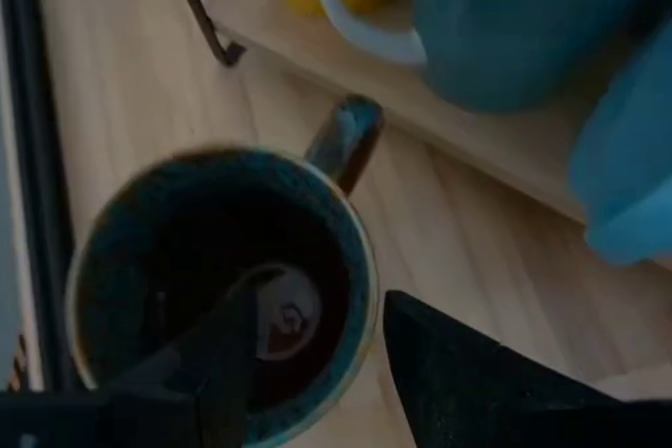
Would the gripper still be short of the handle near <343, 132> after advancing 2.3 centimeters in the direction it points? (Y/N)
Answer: Y
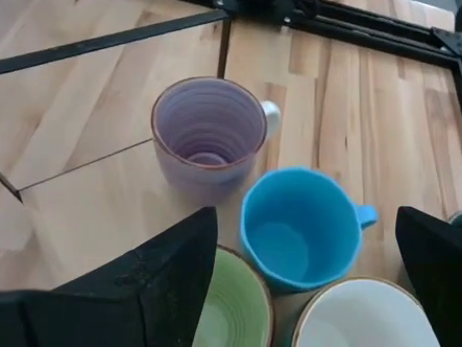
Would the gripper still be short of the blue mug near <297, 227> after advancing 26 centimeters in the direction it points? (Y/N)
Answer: N
